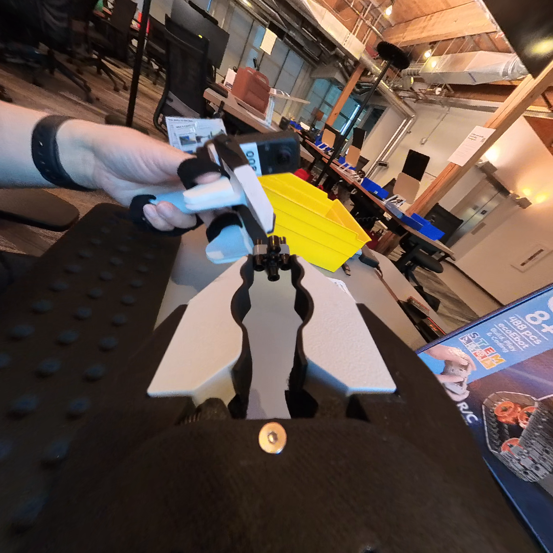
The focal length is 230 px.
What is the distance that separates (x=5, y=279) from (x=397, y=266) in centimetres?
268.6

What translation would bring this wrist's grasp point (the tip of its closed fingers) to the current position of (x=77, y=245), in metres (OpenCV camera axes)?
(-0.183, -0.016, 0.062)

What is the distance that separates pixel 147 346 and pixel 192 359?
1.8 cm

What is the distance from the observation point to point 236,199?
17.9cm

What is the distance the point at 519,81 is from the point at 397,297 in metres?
6.126

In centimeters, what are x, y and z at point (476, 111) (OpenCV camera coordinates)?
(431.1, -356.0, 500.0)

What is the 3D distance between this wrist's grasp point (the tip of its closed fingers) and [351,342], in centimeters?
8.8

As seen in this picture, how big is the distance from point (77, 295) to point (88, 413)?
91mm

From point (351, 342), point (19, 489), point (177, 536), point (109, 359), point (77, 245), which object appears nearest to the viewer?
point (177, 536)

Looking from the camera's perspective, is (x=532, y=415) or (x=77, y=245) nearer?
(x=77, y=245)

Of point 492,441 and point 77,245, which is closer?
point 77,245

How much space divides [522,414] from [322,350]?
35.1 centimetres

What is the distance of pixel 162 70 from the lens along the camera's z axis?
4.625 metres

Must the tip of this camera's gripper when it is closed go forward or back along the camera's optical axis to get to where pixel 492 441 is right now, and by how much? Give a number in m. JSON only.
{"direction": "forward", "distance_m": 0.114}

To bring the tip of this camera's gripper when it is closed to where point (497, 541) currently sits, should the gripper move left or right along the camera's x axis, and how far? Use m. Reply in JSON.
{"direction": "right", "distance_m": 0.039}

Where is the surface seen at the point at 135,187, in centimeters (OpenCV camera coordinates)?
(-13.5, -8.6, 22.3)

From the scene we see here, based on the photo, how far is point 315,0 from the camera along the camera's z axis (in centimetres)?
477.8

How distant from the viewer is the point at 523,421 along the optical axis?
0.855ft

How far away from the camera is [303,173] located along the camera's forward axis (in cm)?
415.9

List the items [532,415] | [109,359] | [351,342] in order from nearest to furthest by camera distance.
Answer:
[351,342] < [109,359] < [532,415]

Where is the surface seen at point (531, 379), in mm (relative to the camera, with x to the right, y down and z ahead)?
(300, 121, 273)

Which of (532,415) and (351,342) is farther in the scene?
(532,415)

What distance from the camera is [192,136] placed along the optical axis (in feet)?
4.257

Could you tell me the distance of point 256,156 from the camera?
0.881ft

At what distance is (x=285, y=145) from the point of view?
262 mm

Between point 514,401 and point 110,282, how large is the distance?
1.485ft

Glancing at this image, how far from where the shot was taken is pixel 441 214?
117.36 inches
